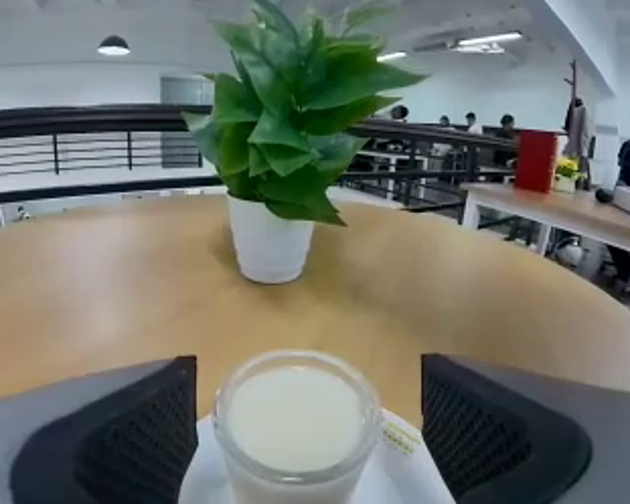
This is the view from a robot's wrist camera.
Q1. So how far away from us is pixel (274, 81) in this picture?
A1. Approximately 0.18 m.

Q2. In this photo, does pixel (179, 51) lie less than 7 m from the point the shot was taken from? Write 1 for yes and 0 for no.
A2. 1

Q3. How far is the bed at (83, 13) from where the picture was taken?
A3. I don't see the bed anywhere in the frame.

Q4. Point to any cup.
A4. (298, 442)

